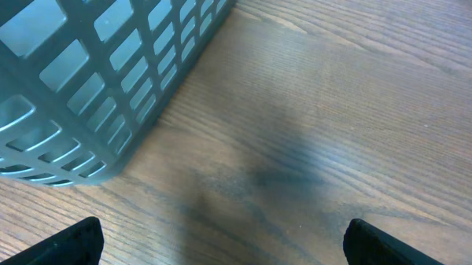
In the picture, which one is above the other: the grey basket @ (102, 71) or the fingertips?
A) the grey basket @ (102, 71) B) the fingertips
A
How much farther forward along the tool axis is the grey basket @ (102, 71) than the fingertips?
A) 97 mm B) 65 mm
B
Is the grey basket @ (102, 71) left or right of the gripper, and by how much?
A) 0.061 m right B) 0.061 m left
B
